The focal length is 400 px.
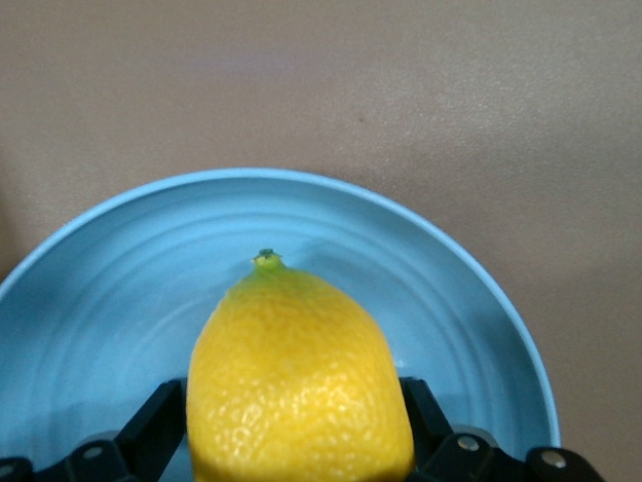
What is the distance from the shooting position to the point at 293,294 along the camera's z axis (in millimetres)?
106

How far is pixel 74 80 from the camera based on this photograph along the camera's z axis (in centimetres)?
13.7

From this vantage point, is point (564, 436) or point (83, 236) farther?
point (564, 436)

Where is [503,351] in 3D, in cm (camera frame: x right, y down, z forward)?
(5.9, 3.6, 12.8)

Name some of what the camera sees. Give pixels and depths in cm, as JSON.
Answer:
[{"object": "blue plate", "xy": [113, 303], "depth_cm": 13.2}, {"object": "lemon", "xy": [298, 385], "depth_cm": 9.1}]

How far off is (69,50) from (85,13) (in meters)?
0.014

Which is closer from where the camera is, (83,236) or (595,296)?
(83,236)

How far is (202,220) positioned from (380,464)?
0.085 m

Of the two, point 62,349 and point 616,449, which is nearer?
point 62,349

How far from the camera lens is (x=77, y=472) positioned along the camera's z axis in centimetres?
9.7

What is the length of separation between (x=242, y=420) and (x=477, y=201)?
0.348ft

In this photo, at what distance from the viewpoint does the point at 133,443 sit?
0.368ft

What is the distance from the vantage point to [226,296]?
116 mm

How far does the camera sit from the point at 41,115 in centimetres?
13.8

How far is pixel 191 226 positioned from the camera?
127 mm

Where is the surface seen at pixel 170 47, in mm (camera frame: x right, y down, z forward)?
(-52, -67, 137)

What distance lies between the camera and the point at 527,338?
0.122m

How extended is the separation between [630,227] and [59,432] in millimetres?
214
